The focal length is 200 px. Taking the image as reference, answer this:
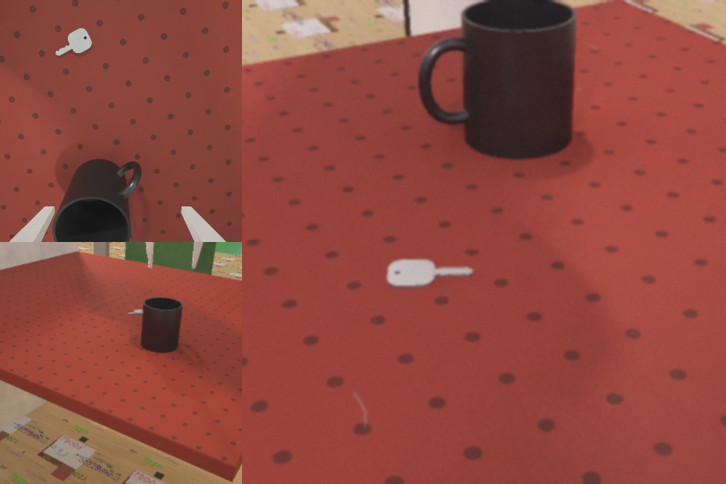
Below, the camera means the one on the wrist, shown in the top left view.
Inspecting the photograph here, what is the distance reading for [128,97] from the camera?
0.950 feet

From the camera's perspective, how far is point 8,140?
0.30 metres

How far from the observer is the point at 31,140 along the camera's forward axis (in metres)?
0.30

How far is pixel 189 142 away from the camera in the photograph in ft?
1.00

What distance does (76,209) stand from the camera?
0.968ft

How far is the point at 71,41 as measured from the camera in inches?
10.59

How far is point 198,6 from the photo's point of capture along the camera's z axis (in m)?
0.27

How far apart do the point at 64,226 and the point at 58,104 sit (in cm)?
16.3

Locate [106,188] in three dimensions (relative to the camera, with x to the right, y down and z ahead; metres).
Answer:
(-0.018, 0.078, 0.232)

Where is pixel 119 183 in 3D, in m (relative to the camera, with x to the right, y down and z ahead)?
(-0.002, 0.081, 0.263)

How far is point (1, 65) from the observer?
0.907 ft

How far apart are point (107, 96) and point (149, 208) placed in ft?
0.64

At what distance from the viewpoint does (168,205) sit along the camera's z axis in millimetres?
328

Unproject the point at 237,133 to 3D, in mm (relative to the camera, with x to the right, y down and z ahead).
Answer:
(176, 19, 305)
